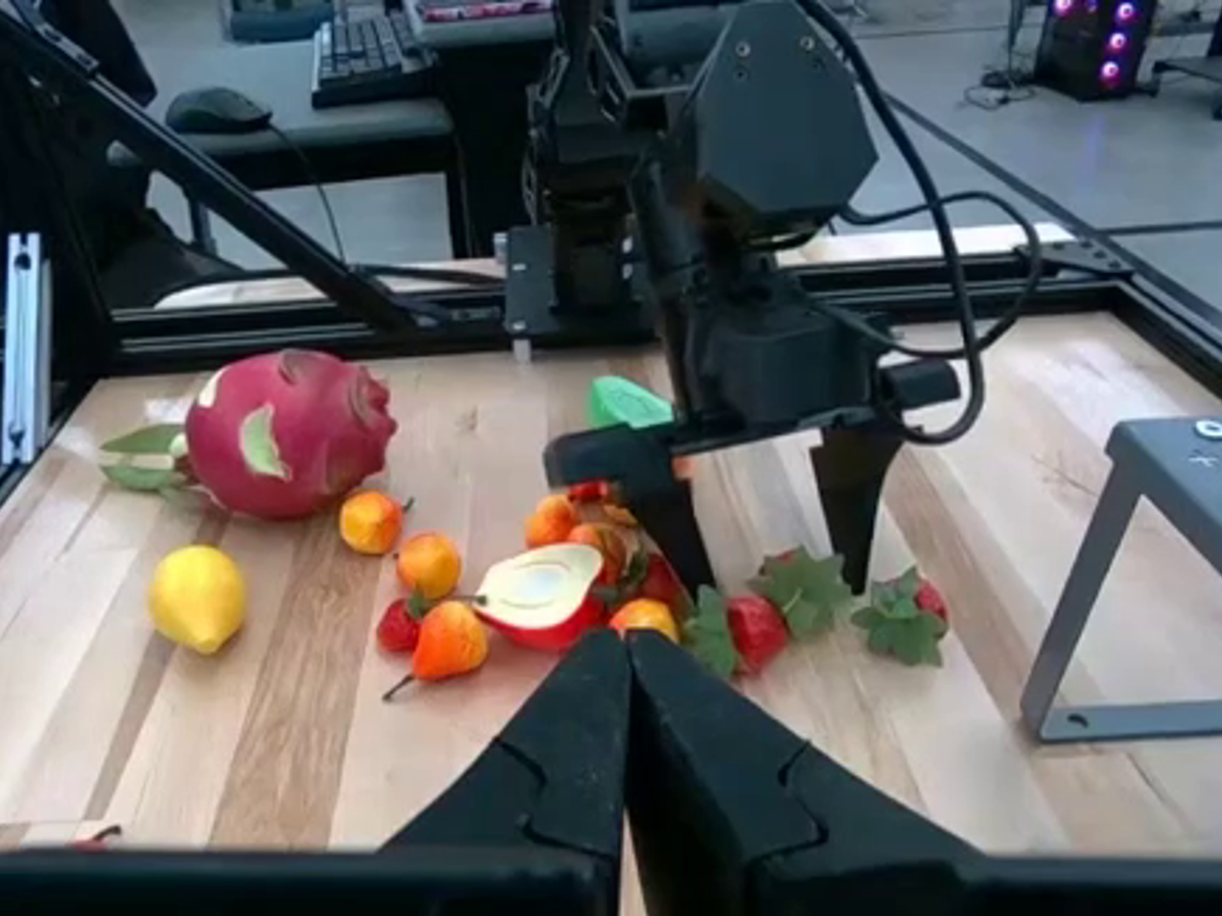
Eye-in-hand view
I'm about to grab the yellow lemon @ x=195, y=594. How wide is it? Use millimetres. 43 mm
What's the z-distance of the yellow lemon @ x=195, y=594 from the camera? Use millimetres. 404 mm
